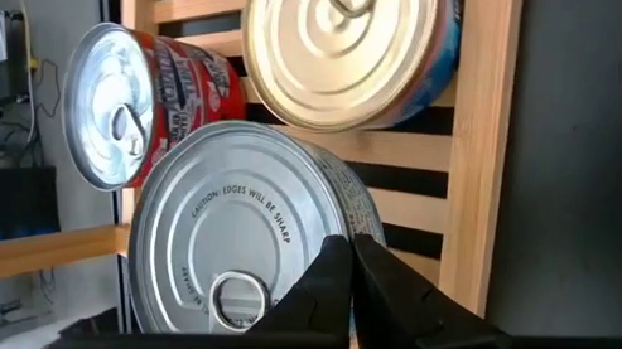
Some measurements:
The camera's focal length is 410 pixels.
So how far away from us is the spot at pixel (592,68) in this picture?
approx. 0.5 feet
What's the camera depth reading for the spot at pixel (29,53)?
approx. 8.1 feet
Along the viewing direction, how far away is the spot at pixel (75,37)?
approx. 6.9 feet
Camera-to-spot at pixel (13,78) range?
approx. 8.0 feet
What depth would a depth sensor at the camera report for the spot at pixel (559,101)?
approx. 0.5 feet
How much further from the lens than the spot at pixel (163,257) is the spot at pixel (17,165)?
approx. 7.4 feet
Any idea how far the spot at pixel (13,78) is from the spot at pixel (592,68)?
approx. 9.8 feet
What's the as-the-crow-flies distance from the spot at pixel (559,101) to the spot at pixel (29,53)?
approx. 9.9 feet
